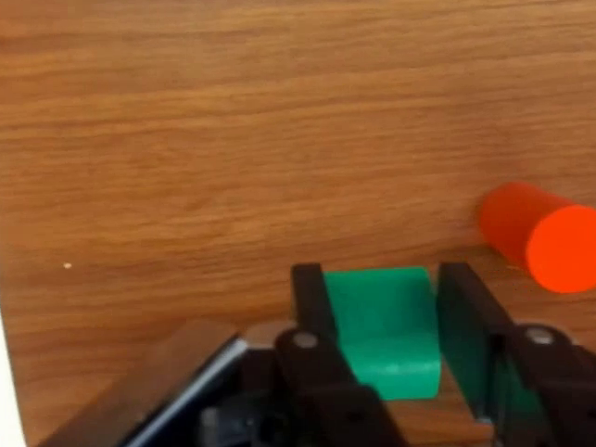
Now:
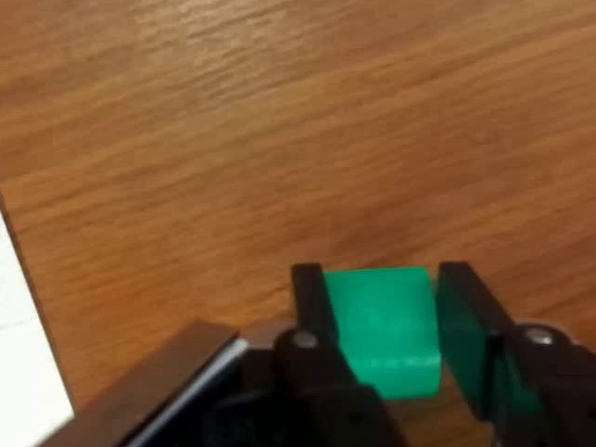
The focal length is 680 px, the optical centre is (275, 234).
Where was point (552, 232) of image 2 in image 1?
[331, 227]
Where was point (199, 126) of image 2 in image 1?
[117, 101]
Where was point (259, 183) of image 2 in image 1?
[149, 149]
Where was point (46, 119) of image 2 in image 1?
[11, 68]
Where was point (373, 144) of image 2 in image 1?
[230, 142]
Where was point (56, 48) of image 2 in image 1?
[27, 20]
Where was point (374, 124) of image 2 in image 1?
[233, 129]
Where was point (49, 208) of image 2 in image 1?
[2, 130]
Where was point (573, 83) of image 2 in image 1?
[366, 134]
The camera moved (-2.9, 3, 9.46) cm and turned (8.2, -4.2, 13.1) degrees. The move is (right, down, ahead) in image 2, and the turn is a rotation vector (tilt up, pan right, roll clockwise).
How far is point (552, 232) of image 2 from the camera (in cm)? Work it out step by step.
Match in image 1: (331, 227)
Lens distortion: small
Corrected for the turn = (331, 227) rotated by (-8.2, 4.2, -13.1) degrees = (390, 306)
Parallax in x = 390 − 552 = -162 px
Pixels from centre = 390 − 275 = 115 px
Depth = (focal length × move right − pixels from centre × move ahead) / parallax = (680 × (-2.9) − 115 × 9.46) / (-162) = (-1972 − 1087.9) / (-162) = -3059.9 / (-162) = 18.9 cm
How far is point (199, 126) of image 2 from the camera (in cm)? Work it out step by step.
Match in image 1: (117, 101)
Lens distortion: small
Corrected for the turn = (117, 101) rotated by (-8.2, 4.2, -13.1) degrees = (156, 233)
Parallax in y = 233 − 126 = 107 px
Pixels from centre = 233 − 234 = -1 px
Depth = (focal length × move down − pixels from centre × move ahead) / parallax = (680 × 3 − (-1) × 9.46) / 107 = (2040 − (-9.46)) / 107 = 2049.46 / 107 = 19.2 cm
